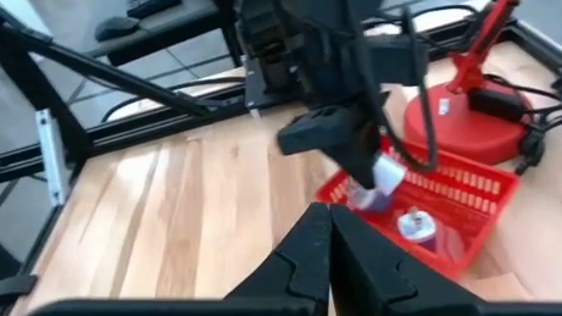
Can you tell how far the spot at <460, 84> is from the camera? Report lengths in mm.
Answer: ~446 mm
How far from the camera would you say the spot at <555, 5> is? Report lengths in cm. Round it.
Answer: ~231 cm
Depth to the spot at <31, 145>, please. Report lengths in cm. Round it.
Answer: ~74 cm
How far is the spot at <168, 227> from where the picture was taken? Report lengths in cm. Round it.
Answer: ~50 cm
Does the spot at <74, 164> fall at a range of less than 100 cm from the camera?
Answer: yes
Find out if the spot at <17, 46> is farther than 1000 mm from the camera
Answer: no
